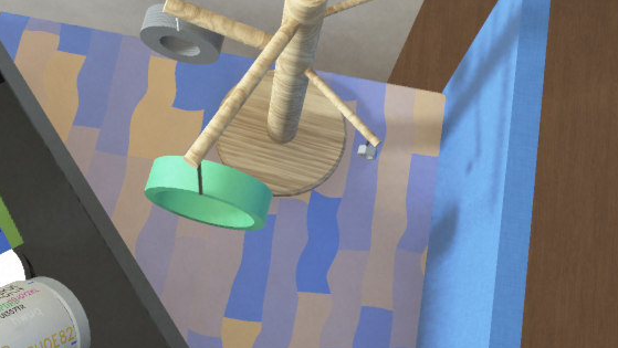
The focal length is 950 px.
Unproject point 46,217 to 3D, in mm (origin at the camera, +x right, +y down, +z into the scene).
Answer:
(-226, 37, 830)

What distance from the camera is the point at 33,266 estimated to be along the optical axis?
81.7 cm

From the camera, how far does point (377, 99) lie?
0.89 metres

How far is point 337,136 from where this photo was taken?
0.86m

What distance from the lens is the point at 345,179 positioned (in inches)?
34.13

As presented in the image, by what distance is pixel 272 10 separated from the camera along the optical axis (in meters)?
1.45

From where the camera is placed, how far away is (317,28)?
63.2cm

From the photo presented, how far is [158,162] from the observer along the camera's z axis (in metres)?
0.69

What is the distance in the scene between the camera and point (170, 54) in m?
0.76

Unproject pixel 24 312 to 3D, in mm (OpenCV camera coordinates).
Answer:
(-204, 99, 691)

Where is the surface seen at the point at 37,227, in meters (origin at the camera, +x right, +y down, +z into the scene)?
(-0.234, 0.046, 0.827)

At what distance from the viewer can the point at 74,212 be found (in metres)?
0.83
